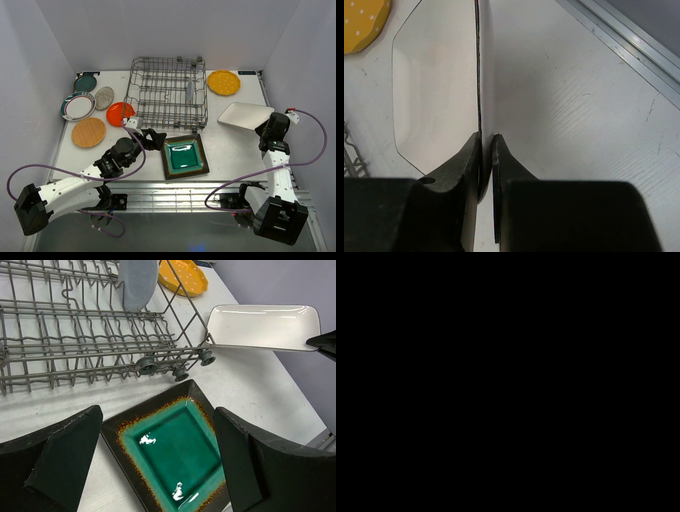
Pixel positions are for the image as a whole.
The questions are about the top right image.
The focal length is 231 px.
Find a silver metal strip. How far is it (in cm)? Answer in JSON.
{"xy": [603, 25], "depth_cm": 26.5}
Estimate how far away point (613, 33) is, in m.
0.26
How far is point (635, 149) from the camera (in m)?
0.24
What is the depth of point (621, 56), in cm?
25.1
